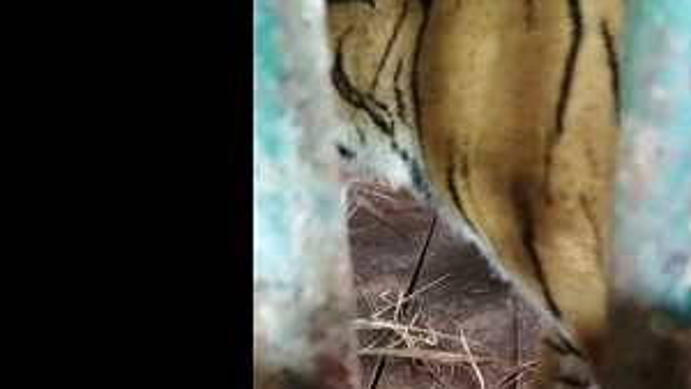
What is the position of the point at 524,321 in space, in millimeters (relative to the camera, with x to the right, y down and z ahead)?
(358, 254, 2172)

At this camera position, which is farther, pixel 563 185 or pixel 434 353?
pixel 434 353

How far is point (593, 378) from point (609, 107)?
0.67 m

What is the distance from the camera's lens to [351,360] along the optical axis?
20.1 inches

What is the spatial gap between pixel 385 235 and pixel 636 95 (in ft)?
6.63

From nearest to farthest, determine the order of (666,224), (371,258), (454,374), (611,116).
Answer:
(666,224)
(611,116)
(454,374)
(371,258)

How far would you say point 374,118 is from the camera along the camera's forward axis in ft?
5.09

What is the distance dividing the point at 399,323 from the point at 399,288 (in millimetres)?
130

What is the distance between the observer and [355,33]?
151 centimetres

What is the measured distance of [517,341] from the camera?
6.93ft

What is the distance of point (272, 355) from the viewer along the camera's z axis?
1.66 ft

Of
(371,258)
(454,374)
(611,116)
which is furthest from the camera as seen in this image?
(371,258)

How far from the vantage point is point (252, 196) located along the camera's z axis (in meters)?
0.50

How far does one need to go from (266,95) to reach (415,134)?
1.01m

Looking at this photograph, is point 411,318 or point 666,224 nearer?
point 666,224

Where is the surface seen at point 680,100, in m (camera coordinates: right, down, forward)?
(0.14, -0.04, 0.45)

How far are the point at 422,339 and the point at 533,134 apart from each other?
92cm

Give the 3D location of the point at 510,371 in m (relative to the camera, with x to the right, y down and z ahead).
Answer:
(0.31, 0.33, 2.02)

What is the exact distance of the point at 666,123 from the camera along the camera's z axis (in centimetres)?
45

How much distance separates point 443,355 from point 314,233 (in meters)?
1.59

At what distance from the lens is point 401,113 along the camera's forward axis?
1500 mm

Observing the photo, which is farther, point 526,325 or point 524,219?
point 526,325

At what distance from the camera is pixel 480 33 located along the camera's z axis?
4.42 ft
